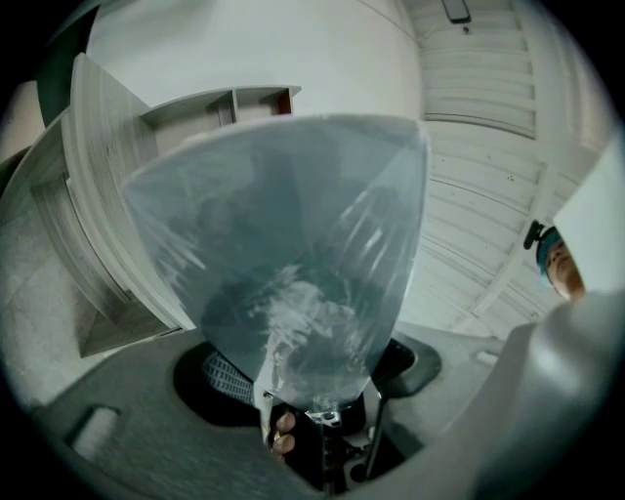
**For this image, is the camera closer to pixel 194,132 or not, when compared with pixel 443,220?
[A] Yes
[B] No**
A

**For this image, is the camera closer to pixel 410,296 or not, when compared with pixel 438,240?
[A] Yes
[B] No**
B

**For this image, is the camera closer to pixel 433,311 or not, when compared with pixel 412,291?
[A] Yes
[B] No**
A

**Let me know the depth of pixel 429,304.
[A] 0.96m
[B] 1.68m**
B

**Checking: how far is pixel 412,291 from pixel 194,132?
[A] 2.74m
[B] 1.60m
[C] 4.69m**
A

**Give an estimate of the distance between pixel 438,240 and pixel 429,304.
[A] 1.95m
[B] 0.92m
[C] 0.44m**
B

